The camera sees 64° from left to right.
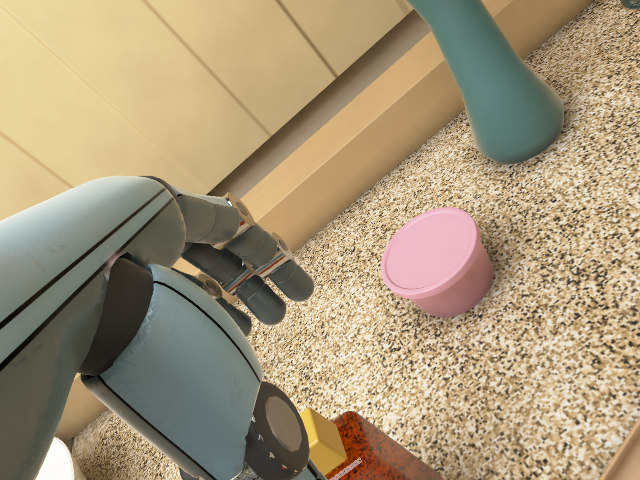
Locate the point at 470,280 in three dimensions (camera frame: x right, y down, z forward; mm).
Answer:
(138, 37, 471)

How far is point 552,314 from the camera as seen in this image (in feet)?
1.434

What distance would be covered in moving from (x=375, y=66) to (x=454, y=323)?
29.39 inches

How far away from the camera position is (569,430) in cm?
37.2

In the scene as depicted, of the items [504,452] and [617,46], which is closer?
[504,452]

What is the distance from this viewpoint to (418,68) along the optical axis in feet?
2.290

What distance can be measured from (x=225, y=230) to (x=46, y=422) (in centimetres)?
12.5

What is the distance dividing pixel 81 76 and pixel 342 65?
487mm

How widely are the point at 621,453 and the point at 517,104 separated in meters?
0.346

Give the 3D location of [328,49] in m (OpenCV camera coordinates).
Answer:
(0.017, -0.372, 1.002)

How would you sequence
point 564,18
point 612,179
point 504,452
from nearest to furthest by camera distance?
point 504,452, point 612,179, point 564,18

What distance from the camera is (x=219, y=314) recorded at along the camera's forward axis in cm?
11.3

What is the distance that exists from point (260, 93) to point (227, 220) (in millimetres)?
872

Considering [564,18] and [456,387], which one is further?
[564,18]

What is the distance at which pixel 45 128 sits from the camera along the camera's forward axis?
3.114ft

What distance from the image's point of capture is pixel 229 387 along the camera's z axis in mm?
108

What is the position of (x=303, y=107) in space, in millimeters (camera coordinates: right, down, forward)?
(-34, -270, 1047)

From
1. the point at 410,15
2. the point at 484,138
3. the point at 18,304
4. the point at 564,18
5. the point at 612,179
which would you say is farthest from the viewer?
the point at 410,15

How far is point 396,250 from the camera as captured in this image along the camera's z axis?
0.525m

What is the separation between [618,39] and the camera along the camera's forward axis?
0.602 m

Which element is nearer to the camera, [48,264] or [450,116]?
[48,264]

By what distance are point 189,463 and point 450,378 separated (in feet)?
1.271

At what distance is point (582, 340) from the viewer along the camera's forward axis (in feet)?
1.335
